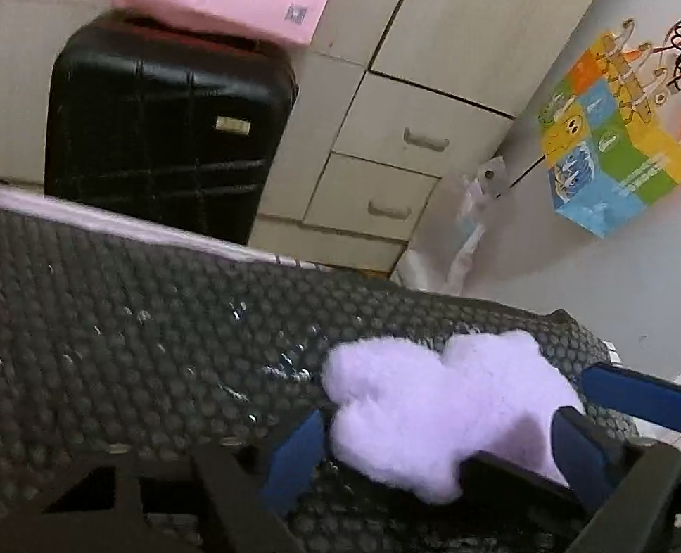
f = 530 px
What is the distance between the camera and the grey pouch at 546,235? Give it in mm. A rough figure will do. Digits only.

can't see any grey pouch

Give a pixel on a lilac plush toy, and its distance along the optical axis in mm.

433,415, 161 millimetres

Which is the closer of the two, the point at 490,200 or the point at 613,522?

point at 613,522

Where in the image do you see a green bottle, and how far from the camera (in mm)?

not in the image

